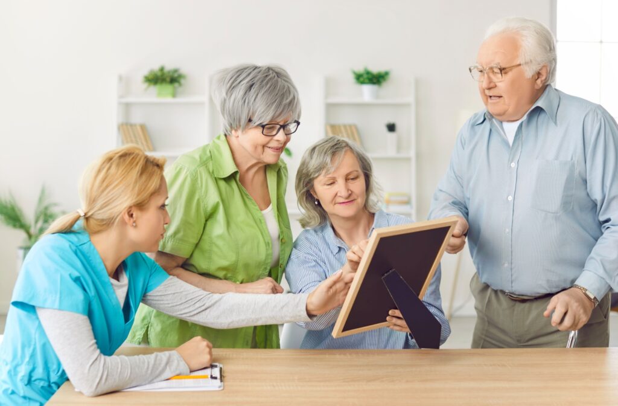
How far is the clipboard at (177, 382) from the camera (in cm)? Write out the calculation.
Edges: (125, 390), (223, 385)
Real size parallel to the image plane ≈ 24.5 cm
Size in the image = sqrt((223 - 125)^2 + (390 - 385)^2) = 98 px
Focal length ≈ 650 px
Depth = focal length * real size / size in the image = 650 * 24.5 / 98 = 162.5 cm
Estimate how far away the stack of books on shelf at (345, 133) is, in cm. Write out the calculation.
Edges: (326, 126), (360, 137)
Real size parallel to the image plane ≈ 30.6 cm
Size in the image = sqrt((360 - 326)^2 + (137 - 126)^2) = 36 px
Depth = focal length * real size / size in the image = 650 * 30.6 / 36 = 552.5 cm
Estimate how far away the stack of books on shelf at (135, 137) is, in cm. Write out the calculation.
Edges: (119, 136), (150, 136)
Real size parallel to the image plane ≈ 25.1 cm
Size in the image = 150 - 119 = 31 px
Depth = focal length * real size / size in the image = 650 * 25.1 / 31 = 526.3 cm
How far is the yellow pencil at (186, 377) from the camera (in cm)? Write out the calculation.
Edges: (170, 378), (209, 377)
Real size parallel to the image plane ≈ 10.0 cm
Size in the image = sqrt((209 - 170)^2 + (378 - 377)^2) = 39 px
Depth = focal length * real size / size in the image = 650 * 10.0 / 39 = 166.7 cm
